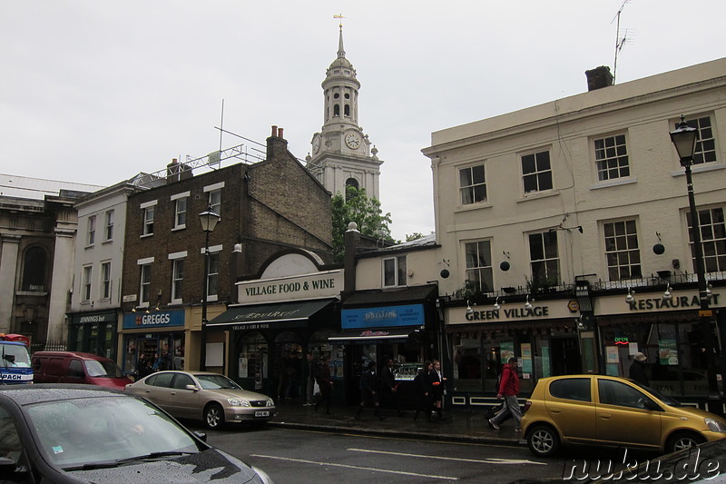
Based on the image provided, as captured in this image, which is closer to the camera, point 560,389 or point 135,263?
point 560,389

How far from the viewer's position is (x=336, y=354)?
21.6 metres

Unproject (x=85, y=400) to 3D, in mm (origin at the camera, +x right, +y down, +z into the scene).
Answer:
(-2474, 1409, 5297)

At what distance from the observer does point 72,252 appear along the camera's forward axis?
39656 millimetres

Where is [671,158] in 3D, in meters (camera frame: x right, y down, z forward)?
(8.49, -2.30, 16.36)

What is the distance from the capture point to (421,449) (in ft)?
39.5

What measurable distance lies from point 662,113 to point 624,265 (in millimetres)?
4393

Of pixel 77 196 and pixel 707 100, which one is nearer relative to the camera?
pixel 707 100

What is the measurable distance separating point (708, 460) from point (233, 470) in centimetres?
334

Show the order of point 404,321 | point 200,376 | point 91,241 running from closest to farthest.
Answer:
1. point 200,376
2. point 404,321
3. point 91,241

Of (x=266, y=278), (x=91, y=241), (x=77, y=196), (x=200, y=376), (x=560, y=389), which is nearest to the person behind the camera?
(x=560, y=389)

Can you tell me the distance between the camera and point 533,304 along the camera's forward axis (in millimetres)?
17312

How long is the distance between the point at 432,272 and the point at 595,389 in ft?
31.0

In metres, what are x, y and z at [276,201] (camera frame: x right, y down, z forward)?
(-4.17, -1.96, 28.55)

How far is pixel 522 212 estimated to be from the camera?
18453 millimetres

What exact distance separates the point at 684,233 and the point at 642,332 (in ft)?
9.40

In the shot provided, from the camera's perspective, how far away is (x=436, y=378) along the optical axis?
16.3 meters

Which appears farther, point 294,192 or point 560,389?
point 294,192

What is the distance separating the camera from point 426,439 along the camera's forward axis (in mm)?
13727

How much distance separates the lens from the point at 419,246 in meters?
20.0

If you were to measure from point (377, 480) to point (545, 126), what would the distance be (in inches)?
520

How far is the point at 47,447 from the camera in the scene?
14.6ft

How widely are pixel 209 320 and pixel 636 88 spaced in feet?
61.6
